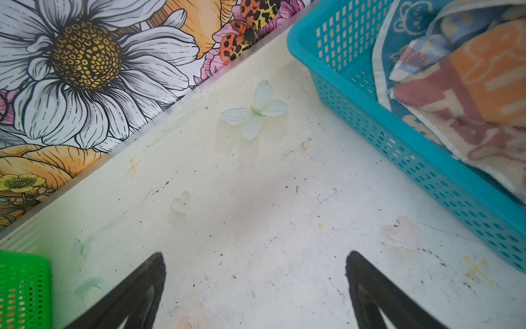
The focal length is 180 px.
What's the vertical direction in the image for the gripper to retreat from the printed butterfly located at (256, 11)? Return JSON.
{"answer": "down"}
Is it true that advancing the gripper 10cm would make its fingertips undershoot the pale butterfly located at (242, 115)? Return JSON.
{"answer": true}
After a forward step of 80cm, would the gripper's fingertips sit beyond the printed butterfly located at (256, 11)? Return JSON.
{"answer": true}
In the camera image, is the printed butterfly located at (256, 11) up or down from the pale butterfly located at (242, 115)? Return JSON.
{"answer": "up"}
Quick check: is the pale butterfly located at (242, 115) left or right of the hand in the frame? Return JSON.
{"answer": "left"}
